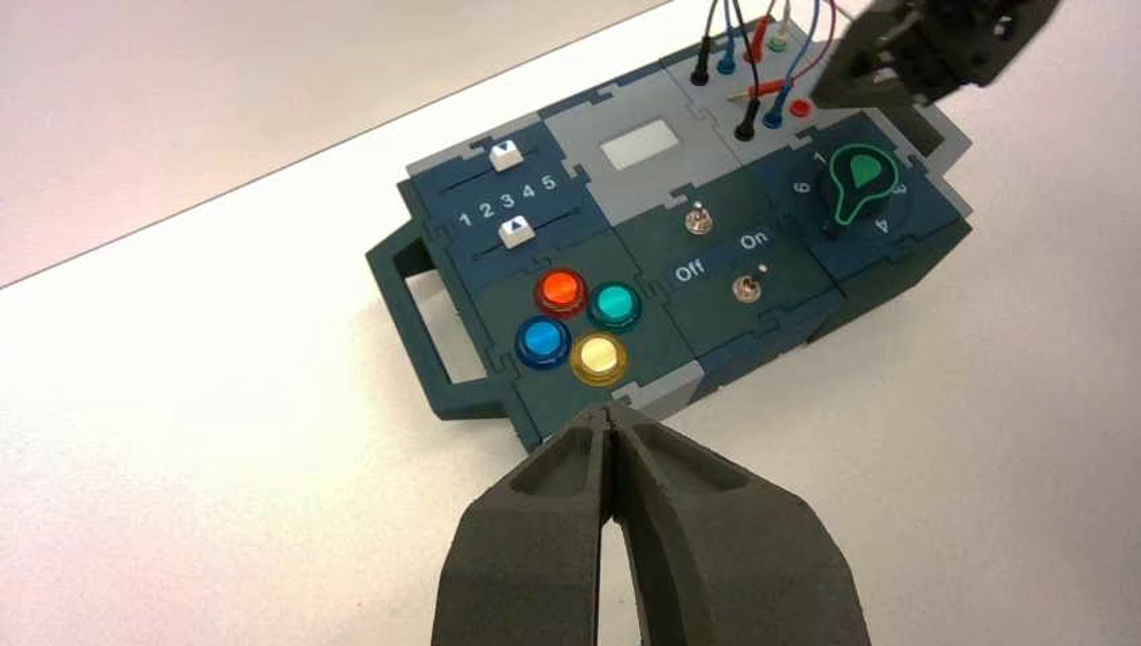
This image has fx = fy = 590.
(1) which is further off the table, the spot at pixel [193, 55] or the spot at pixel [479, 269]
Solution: spot at pixel [193, 55]
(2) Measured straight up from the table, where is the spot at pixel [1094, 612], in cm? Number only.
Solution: 0.0
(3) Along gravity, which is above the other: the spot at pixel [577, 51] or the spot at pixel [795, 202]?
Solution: spot at pixel [795, 202]
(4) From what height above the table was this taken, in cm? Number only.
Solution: 39.2
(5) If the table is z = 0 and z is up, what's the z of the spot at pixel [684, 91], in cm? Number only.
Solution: 7.6
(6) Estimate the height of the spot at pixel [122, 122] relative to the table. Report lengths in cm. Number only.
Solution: 8.1
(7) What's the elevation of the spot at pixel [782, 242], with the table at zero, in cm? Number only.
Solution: 7.6
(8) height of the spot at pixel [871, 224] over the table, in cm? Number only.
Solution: 7.7
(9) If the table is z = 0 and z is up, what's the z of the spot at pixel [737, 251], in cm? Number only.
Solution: 7.6
